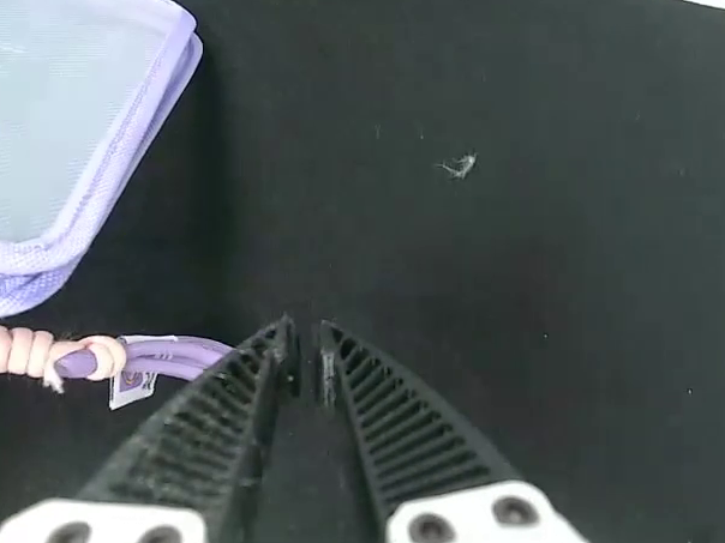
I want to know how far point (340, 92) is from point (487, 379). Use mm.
180 millimeters
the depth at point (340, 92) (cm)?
31.2 centimeters
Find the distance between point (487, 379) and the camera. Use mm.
293 millimeters
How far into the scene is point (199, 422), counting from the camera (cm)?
9.7 centimeters
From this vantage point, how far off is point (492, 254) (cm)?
31.2 centimeters
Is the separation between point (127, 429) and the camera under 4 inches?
no
